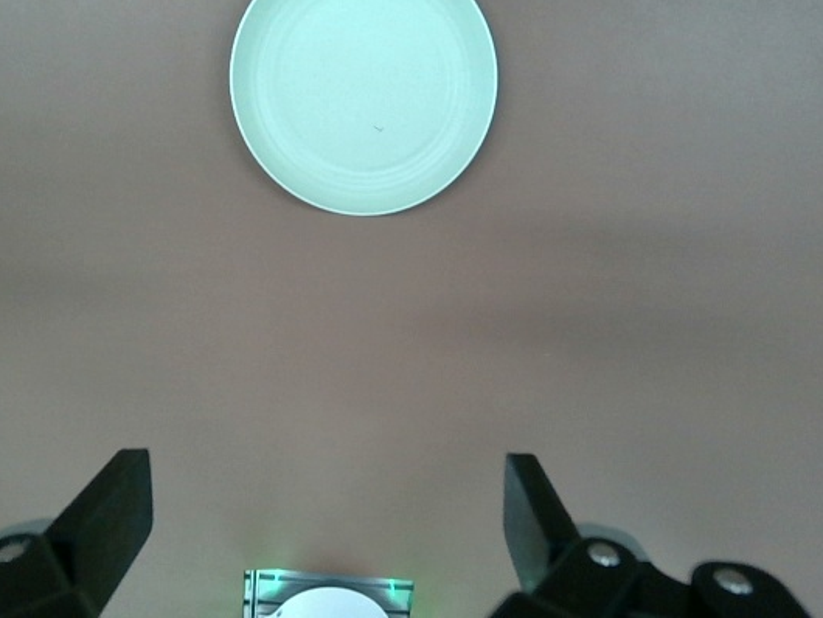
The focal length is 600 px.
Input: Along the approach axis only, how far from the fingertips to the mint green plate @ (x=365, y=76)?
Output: 38.2 centimeters
